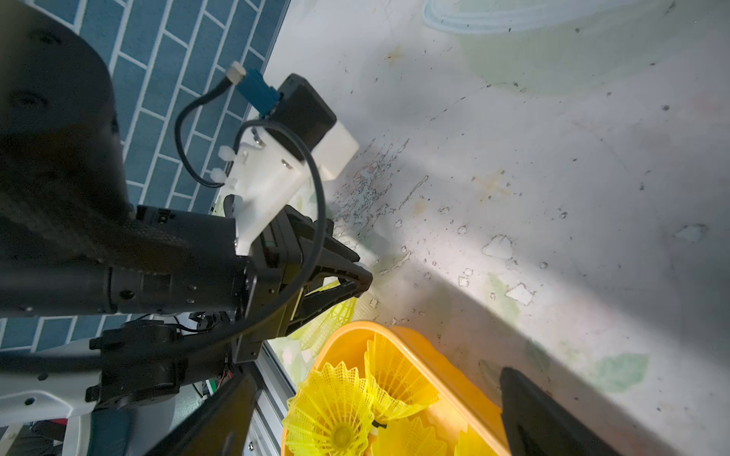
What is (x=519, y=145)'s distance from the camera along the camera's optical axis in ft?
0.676

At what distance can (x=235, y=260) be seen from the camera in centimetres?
15.8

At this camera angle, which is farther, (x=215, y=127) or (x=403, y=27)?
(x=215, y=127)

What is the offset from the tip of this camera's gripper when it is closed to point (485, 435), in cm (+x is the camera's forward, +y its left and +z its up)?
(3.9, -6.1, -4.7)

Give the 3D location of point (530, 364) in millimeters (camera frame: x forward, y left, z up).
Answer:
(182, -116, -85)

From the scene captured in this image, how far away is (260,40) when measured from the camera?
0.513 m

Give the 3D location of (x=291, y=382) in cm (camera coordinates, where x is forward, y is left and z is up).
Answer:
(31.8, 9.5, -17.0)

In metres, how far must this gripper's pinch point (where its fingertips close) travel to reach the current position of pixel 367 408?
0.123

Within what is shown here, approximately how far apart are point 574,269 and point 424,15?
27.7cm

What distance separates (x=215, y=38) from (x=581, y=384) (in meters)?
0.670

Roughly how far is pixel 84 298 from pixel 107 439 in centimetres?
70.3

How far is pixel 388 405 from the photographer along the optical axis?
181mm

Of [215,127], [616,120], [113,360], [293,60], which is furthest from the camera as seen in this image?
[215,127]

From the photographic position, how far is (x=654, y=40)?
0.551ft

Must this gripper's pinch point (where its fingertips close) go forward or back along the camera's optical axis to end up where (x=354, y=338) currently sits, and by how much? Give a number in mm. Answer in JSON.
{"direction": "forward", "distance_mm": 105}

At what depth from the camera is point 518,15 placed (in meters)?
0.220

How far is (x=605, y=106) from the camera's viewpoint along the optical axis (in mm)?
178

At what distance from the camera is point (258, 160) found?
13.9cm

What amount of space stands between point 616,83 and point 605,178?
0.207ft

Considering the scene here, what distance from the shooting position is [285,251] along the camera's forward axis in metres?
0.158

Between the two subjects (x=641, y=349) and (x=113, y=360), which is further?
(x=113, y=360)

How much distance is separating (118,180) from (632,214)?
27.4 centimetres

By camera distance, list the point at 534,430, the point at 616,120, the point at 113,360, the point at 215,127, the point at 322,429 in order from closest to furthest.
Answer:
the point at 534,430, the point at 616,120, the point at 322,429, the point at 113,360, the point at 215,127

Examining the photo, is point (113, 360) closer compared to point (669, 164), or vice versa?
point (669, 164)

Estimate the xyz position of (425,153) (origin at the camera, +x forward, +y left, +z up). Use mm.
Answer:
(254, -57, 76)

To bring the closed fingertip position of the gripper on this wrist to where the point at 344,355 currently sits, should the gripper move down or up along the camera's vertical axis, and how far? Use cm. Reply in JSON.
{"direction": "down", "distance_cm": 4.0}

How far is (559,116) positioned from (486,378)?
193 millimetres
